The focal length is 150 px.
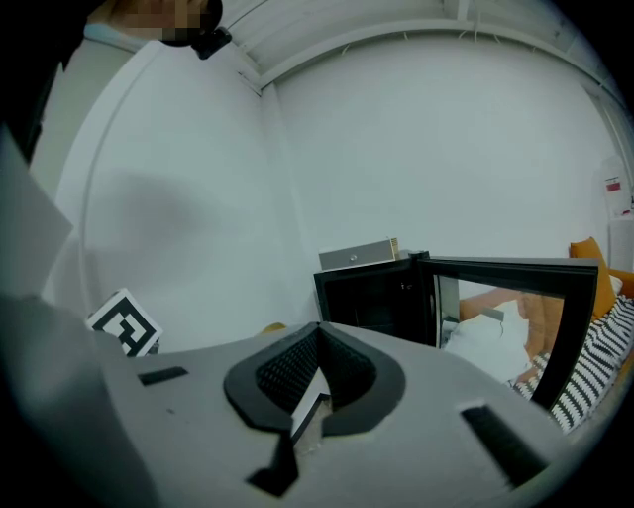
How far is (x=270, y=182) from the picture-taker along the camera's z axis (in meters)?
0.93

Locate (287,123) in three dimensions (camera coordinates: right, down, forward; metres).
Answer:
(-0.229, -0.961, 0.911)

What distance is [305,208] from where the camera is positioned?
34.96 inches

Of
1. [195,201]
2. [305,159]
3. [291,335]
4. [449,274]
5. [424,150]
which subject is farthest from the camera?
[305,159]

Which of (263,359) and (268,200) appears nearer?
(263,359)

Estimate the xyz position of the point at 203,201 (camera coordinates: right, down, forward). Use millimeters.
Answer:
(-480, -207, 520)

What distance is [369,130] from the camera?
716 mm

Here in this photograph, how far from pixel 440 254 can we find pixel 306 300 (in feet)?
2.55

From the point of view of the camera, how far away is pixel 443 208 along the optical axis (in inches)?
24.11

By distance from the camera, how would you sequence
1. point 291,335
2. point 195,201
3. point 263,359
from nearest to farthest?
point 263,359 → point 291,335 → point 195,201

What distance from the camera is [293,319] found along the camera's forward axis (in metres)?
0.87

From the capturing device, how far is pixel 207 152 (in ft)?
1.77

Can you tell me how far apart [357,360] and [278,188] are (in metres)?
1.01

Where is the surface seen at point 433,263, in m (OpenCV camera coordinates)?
(0.272, 0.029, 0.302)

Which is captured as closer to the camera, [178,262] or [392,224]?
[178,262]

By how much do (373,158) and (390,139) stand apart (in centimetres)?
15.6

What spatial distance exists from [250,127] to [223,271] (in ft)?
3.25

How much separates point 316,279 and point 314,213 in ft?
1.53

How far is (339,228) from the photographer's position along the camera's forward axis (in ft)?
2.71

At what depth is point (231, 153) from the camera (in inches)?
26.31

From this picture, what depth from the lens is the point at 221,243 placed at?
57.1 cm

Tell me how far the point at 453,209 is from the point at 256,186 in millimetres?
1089

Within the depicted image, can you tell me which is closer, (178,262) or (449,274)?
(449,274)
